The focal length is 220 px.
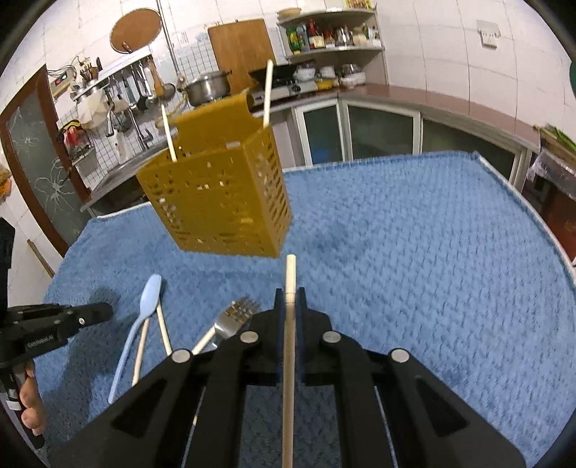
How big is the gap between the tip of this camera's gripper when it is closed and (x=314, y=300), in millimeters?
74

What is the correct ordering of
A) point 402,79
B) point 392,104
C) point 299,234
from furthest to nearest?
point 402,79 > point 392,104 > point 299,234

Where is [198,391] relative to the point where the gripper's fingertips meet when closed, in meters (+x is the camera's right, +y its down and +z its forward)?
(-0.031, 0.015, -0.073)

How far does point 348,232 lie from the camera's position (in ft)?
0.820

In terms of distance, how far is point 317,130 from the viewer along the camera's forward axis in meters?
1.178

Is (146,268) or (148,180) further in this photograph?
(146,268)

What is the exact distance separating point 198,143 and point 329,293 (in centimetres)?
23.3

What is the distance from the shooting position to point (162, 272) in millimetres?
261

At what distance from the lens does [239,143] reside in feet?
0.782

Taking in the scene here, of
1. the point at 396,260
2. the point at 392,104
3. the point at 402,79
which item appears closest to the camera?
the point at 396,260

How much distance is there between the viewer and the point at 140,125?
1062mm

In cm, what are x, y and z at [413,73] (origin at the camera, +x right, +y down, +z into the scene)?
(84.7, -110.7, 102.3)

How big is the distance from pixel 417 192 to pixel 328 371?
29.9cm

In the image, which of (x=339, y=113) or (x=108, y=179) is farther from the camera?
(x=339, y=113)

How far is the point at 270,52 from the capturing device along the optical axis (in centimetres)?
121.2

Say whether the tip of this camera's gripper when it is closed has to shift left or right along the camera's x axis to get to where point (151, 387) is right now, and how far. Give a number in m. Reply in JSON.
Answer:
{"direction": "left", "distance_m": 0.042}

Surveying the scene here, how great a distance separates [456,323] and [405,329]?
0.052 m

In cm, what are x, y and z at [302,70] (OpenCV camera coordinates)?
(10.0, -119.1, 126.2)

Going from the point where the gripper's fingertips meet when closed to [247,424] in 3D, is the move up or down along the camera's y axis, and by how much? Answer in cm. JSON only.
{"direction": "down", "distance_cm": 10.6}

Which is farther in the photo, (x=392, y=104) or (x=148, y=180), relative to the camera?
(x=392, y=104)

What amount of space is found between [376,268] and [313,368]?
0.539 ft

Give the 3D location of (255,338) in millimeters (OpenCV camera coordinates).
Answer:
(-12, 37, 74)

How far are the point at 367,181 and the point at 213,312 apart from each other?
0.912 ft

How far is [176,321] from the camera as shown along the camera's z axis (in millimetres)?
202

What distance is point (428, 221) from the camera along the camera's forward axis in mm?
234

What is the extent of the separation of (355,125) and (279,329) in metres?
1.328

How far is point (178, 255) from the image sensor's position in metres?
0.281
